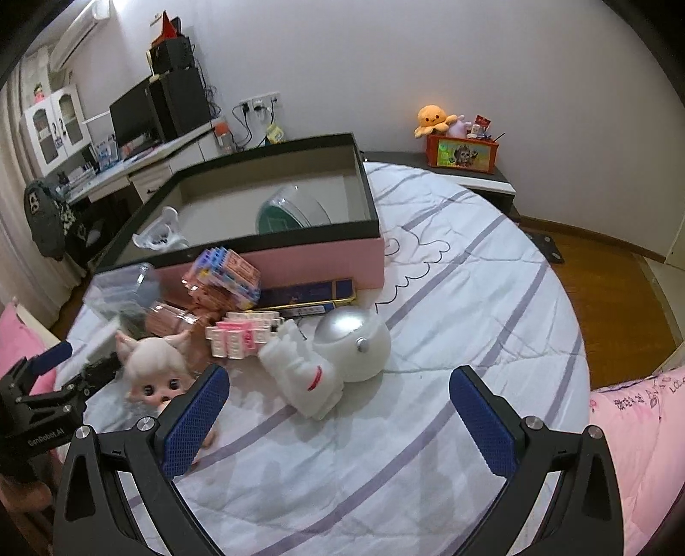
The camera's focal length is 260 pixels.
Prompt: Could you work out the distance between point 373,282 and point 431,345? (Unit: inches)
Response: About 2.5 inches.

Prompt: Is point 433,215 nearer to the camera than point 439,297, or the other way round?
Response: Point 439,297.

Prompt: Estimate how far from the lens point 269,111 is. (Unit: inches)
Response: About 44.6 inches.

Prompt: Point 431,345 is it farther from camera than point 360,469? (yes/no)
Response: Yes.

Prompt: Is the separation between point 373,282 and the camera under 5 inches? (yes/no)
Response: No.

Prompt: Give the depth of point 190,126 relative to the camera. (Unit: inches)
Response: About 39.6 inches.

